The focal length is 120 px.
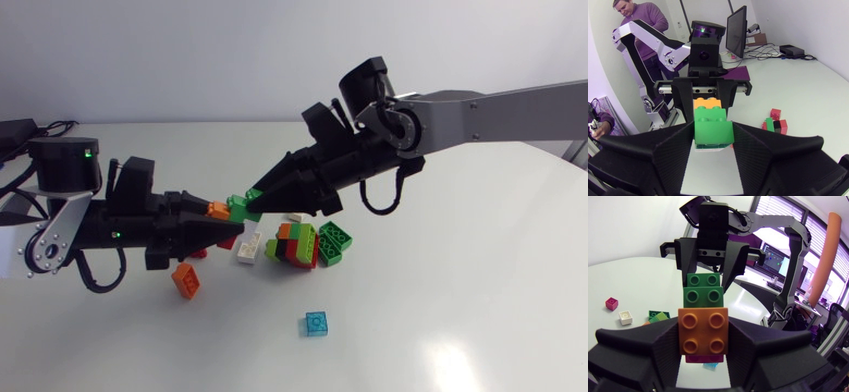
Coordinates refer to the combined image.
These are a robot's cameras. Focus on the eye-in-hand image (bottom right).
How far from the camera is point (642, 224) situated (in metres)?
0.619

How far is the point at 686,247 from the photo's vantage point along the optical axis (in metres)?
0.149

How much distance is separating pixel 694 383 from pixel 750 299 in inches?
25.82

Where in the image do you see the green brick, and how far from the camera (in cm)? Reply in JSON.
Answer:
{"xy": [704, 289], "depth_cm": 9.2}

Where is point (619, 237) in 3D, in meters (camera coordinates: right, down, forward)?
(-0.569, -0.324, 0.493)

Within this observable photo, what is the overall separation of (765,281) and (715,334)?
173.5 centimetres

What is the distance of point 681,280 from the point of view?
643 millimetres

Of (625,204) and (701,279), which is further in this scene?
(625,204)

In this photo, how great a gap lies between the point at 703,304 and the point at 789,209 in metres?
2.779

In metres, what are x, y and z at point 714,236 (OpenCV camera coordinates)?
(-0.004, -0.085, 0.168)

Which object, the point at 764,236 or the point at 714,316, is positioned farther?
the point at 764,236

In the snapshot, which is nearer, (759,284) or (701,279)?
(701,279)

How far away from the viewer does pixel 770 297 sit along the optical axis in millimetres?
1416

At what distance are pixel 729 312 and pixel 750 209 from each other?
2115mm

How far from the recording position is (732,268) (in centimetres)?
13.8

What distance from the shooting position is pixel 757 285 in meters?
1.323

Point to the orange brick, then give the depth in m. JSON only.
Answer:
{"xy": [704, 329], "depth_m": 0.082}

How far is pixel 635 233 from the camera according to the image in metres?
0.600

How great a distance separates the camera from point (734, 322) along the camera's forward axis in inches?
3.24
